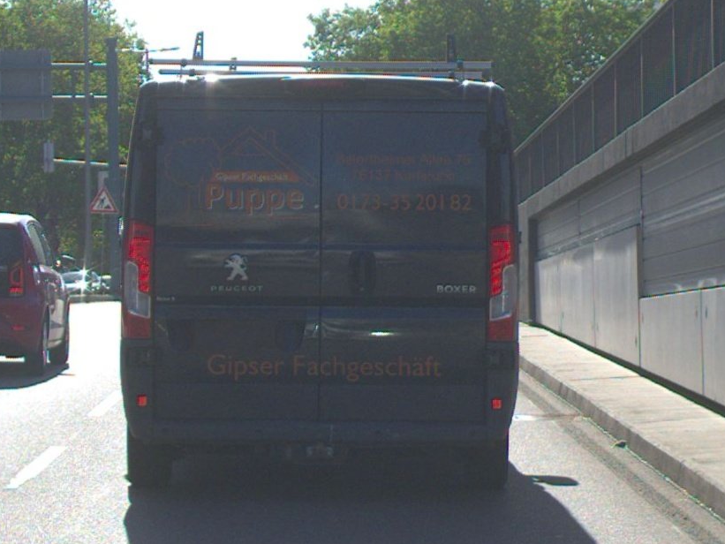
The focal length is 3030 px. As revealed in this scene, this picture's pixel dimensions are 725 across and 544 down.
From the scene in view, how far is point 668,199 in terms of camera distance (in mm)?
24477

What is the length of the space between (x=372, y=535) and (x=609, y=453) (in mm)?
5089

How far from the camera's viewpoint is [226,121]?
14.8 metres

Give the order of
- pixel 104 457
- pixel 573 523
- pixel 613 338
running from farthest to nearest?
pixel 613 338 > pixel 104 457 > pixel 573 523

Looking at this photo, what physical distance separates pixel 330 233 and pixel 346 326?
17.8 inches

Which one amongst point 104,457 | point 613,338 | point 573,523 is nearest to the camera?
point 573,523

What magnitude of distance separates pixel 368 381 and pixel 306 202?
92cm

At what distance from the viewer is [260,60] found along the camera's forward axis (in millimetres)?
17297

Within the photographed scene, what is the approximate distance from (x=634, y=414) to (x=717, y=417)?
2.69 feet

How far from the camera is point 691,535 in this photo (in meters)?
14.0

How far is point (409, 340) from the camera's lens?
48.6ft

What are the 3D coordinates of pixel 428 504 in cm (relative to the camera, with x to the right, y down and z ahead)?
(34, 117, 1540)

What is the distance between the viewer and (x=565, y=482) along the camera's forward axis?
54.9ft

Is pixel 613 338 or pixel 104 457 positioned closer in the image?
pixel 104 457

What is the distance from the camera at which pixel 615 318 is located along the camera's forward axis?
29.0 meters

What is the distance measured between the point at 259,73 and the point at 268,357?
184 centimetres

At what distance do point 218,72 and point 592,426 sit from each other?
5.94 meters

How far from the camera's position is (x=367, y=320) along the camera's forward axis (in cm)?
1482

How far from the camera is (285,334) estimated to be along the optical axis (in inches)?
577

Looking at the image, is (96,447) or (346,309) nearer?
(346,309)

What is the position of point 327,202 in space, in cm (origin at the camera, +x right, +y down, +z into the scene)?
(-17, -34, 1481)

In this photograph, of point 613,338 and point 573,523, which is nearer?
point 573,523

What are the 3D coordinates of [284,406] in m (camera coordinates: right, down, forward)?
(-0.38, 0.66, 14.83)
